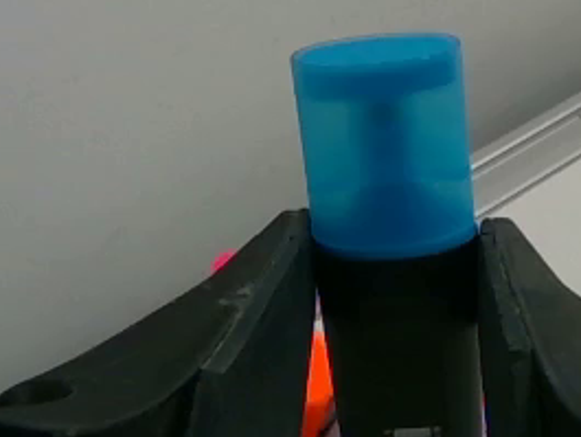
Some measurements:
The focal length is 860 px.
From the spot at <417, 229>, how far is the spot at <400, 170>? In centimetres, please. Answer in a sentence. Taking depth into account, the spot at <417, 229> and the spot at <400, 170> are 1.0 cm apart.
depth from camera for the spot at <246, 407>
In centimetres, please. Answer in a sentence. Relative to the camera, the spot at <246, 407> sits at a depth of 10.4 cm.
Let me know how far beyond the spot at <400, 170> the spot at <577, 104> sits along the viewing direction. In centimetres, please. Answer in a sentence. The depth of the spot at <577, 104> minus the depth of the spot at <400, 170> comes out to 34.8 cm.
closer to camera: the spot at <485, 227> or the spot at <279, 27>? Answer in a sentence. Looking at the spot at <485, 227> and the spot at <279, 27>, the camera sits closer to the spot at <485, 227>.
